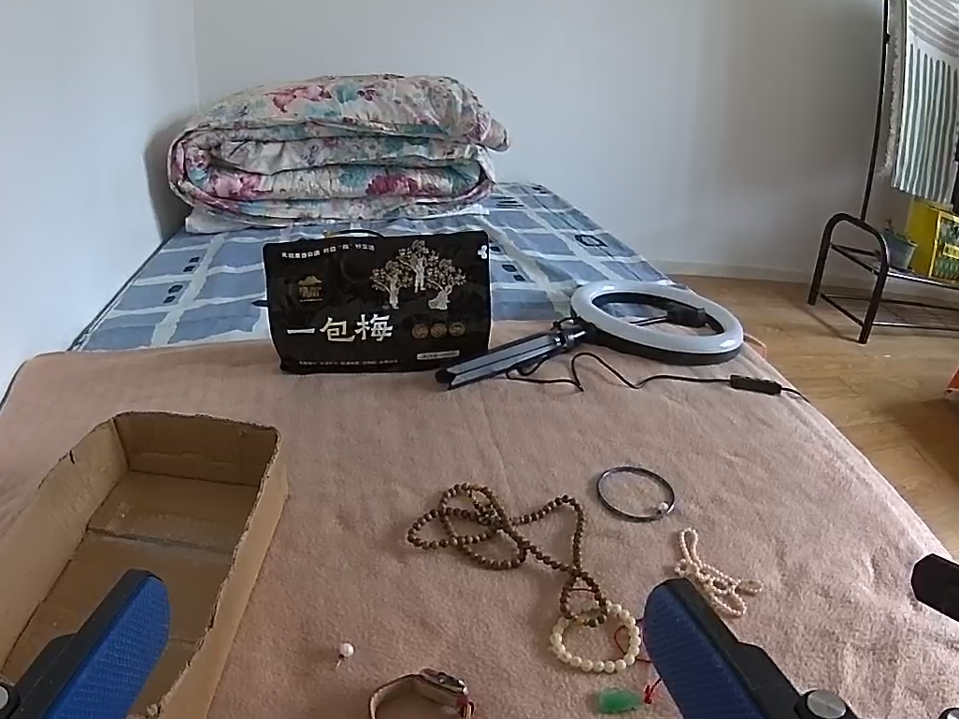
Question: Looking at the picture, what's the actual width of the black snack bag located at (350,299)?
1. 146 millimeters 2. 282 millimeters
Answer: 1. 146 millimeters

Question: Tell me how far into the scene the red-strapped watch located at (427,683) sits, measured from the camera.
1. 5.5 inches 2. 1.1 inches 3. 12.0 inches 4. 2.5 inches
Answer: 3. 12.0 inches

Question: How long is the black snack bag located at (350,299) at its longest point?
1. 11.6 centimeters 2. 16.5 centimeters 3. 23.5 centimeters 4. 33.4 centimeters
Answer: 3. 23.5 centimeters

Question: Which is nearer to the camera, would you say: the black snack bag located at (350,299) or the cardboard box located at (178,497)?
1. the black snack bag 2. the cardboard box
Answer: 2. the cardboard box

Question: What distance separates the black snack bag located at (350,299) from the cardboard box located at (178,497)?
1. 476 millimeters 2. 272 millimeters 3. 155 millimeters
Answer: 2. 272 millimeters

